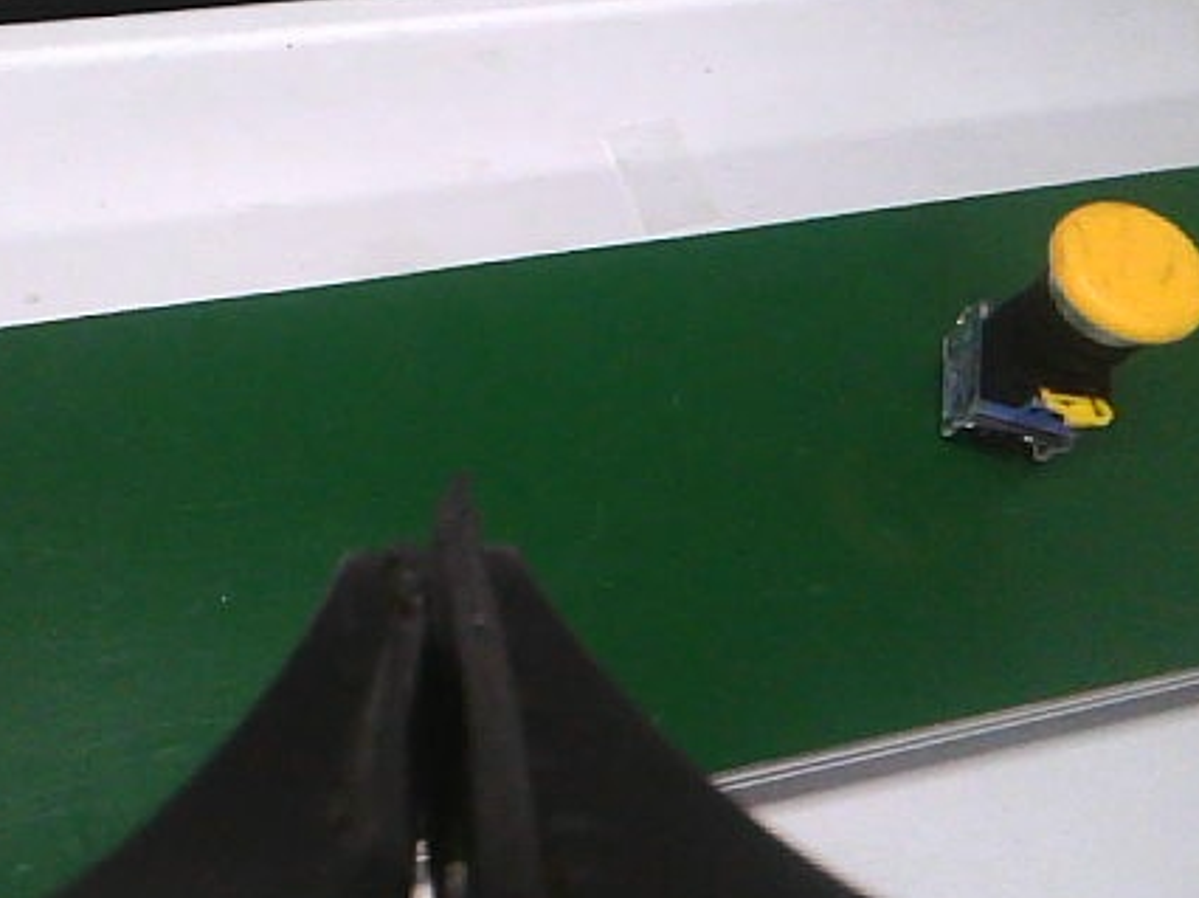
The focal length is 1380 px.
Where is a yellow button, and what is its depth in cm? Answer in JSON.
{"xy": [1132, 277], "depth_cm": 34.0}
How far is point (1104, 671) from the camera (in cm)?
35.3
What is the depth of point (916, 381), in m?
0.391
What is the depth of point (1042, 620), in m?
0.358
